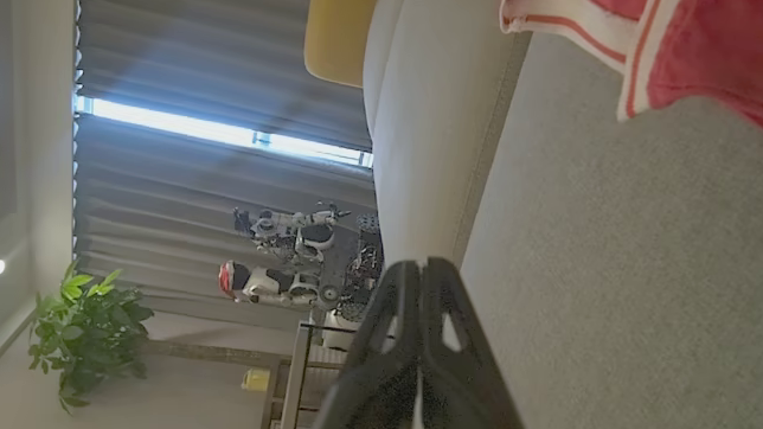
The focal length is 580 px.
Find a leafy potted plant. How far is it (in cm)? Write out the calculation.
Pixel: (85, 331)
Opposite edges: (45, 371), (140, 293)
Size in the image = sqrt((140 - 45)^2 + (371 - 293)^2) = 123 px
Physical size ≈ 69.8 cm
Depth = focal length * physical size / size in the image = 580 * 69.8 / 123 = 329.1 cm
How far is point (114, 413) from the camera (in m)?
3.30
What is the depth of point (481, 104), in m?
0.67
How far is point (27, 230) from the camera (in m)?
3.77
